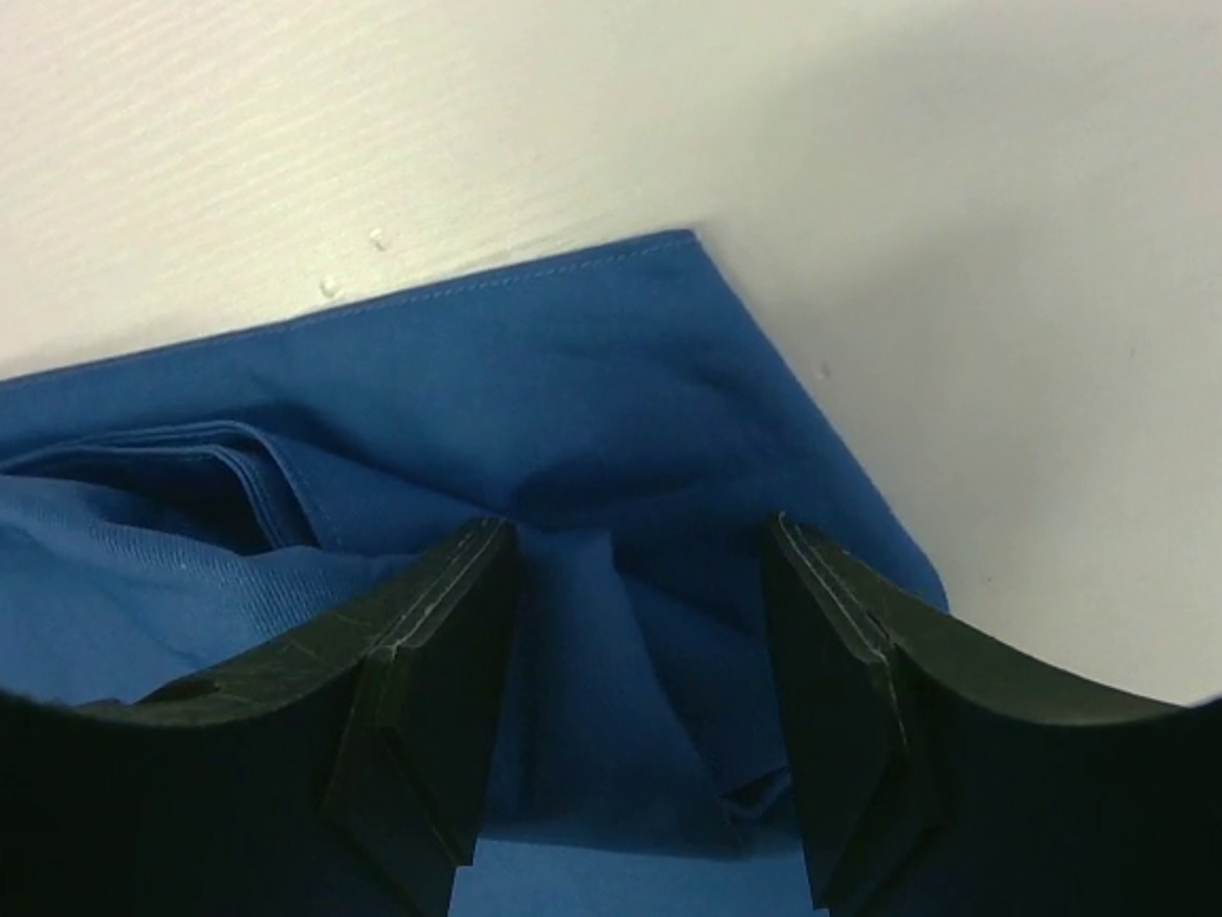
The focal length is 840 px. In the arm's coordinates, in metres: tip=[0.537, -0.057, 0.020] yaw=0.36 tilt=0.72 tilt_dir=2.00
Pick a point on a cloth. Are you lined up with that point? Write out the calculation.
Cloth: pixel (183, 499)
Going straight down, the gripper lands at: (624, 519)
Gap right in the image ≈ -0.083 m
Gap up in the image ≈ 0.003 m
Image right, in the arm's axes = (cos(yaw), sin(yaw)) = (cos(0.36), sin(0.36)) = (0.936, 0.352)
Image up, in the arm's axes = (-sin(yaw), cos(yaw)) = (-0.352, 0.936)
Move = gap right × image right + gap up × image up = -0.083 × (0.936, 0.352) + 0.003 × (-0.352, 0.936) = (-0.079, -0.026) m
Goal = tip + move = (0.537, -0.057) + (-0.079, -0.026) = (0.458, -0.083) m
Length of the move = √((-0.079)² + (-0.026)²) = 0.083 m
Lined up (within 0.02 m)? 0.083 ≥ 0.02, so no
